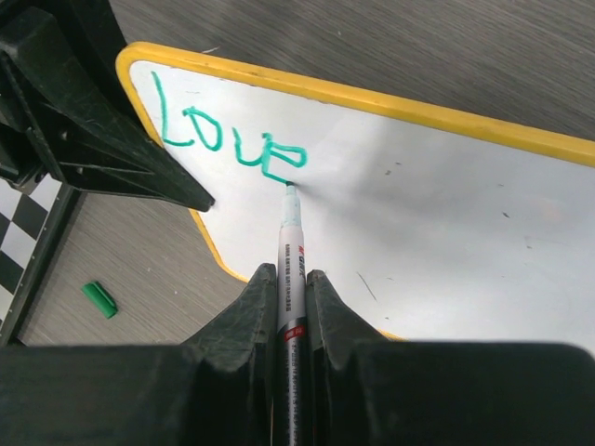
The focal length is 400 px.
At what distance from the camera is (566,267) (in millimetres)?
154

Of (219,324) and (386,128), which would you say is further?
(386,128)

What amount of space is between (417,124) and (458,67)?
0.617ft

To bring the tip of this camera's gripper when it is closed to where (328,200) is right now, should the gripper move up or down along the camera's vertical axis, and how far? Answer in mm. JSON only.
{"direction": "up", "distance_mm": 30}

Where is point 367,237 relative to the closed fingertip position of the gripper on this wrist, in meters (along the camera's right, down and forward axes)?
(0.035, -0.013, 0.046)

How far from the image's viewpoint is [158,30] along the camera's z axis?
345 millimetres

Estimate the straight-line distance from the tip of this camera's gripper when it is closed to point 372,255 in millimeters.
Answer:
72

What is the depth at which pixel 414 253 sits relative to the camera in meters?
0.190

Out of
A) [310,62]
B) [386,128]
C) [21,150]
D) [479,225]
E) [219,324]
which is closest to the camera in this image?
[219,324]

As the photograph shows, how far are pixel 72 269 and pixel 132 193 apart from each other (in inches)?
9.21

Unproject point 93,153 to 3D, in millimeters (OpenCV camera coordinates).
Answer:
(-105, -36, 207)

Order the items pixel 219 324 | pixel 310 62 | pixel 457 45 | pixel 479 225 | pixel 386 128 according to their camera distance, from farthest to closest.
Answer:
pixel 310 62, pixel 457 45, pixel 479 225, pixel 386 128, pixel 219 324

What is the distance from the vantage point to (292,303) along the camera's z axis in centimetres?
11.8

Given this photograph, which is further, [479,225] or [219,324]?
[479,225]

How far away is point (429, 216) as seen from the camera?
162 millimetres

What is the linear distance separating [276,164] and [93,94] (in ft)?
0.281

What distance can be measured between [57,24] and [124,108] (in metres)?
0.046

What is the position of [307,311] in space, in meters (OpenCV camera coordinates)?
(0.003, 0.026, 0.116)

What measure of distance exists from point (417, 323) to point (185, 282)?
21.5 cm

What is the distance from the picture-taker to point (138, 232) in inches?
14.93

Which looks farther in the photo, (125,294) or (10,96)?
(125,294)

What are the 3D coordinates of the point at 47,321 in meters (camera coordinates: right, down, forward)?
(-0.268, 0.105, 0.430)

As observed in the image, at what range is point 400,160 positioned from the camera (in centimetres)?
14.2

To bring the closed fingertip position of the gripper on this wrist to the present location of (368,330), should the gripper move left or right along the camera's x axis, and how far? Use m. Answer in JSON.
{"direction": "right", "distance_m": 0.017}

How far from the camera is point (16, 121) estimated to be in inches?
6.77

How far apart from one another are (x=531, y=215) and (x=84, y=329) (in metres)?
0.426

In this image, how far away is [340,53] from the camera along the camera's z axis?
30.3 centimetres
